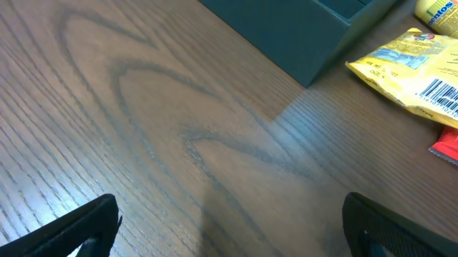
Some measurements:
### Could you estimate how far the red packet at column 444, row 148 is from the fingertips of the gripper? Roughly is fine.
227 mm

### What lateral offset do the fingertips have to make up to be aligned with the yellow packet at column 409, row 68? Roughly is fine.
166 mm right

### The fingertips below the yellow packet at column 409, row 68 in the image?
yes

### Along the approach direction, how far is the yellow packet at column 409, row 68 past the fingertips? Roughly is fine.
143 mm

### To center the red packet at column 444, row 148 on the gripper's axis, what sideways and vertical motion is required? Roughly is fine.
196 mm right, 33 mm down

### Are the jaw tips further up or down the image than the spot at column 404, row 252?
up

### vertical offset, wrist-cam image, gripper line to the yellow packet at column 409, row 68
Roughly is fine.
33 mm up

